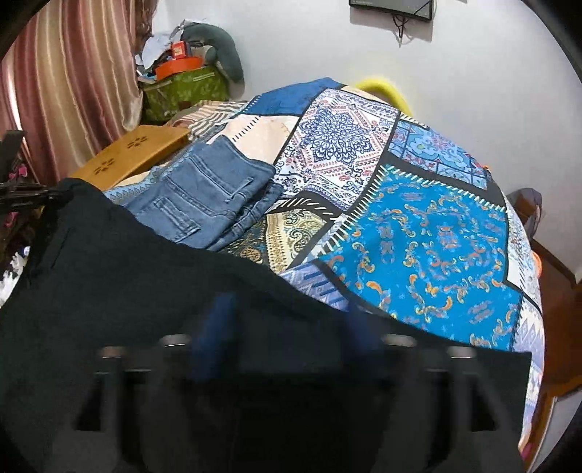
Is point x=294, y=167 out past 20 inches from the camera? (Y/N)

N.

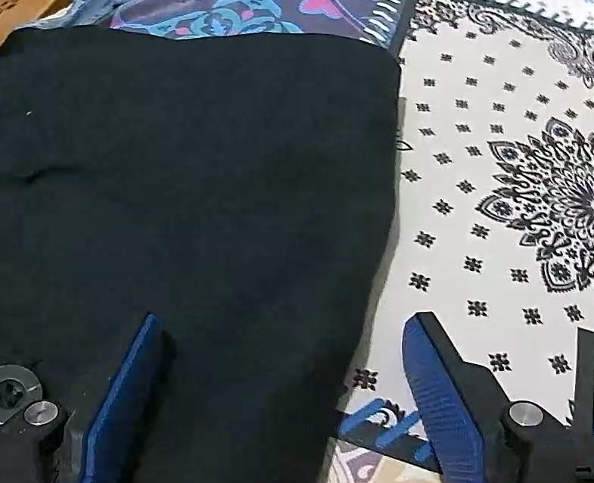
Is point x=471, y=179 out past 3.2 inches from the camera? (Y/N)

Y.

